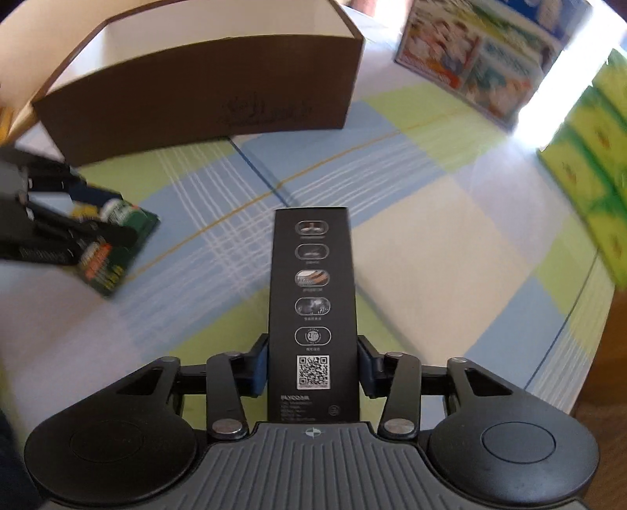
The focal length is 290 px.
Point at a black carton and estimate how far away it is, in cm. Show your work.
Position in the image: (312, 328)
Edges: (269, 316), (355, 314)
Size in the image = √((355 - 269)² + (316 - 314)²) = 86 px
Real size ≈ 3.6 cm
Depth = focal length × real size / size in the image = 290 × 3.6 / 86 = 12.1 cm
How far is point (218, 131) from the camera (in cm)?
27.5
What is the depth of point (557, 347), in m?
0.224
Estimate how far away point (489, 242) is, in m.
0.261
